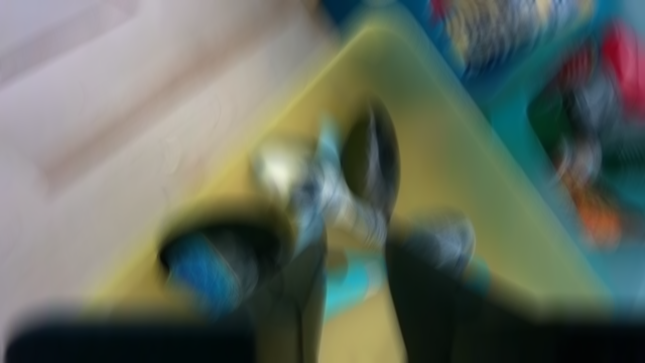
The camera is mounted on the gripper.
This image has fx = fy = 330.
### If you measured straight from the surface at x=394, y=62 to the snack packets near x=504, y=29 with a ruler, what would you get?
around 6.5 cm

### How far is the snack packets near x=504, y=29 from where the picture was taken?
around 17.2 cm

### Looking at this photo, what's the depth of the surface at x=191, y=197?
around 15.5 cm

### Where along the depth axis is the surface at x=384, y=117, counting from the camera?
around 18.6 cm

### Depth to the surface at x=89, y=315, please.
around 3.6 cm

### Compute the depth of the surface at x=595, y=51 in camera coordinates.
around 21.3 cm

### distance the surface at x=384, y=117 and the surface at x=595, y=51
around 15.5 cm

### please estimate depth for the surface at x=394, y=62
around 16.4 cm

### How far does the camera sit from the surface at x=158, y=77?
around 15.4 cm

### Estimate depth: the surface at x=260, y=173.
around 16.1 cm

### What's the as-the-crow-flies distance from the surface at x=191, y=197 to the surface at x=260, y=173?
around 3.4 cm

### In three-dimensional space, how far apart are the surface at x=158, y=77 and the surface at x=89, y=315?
around 14.5 cm

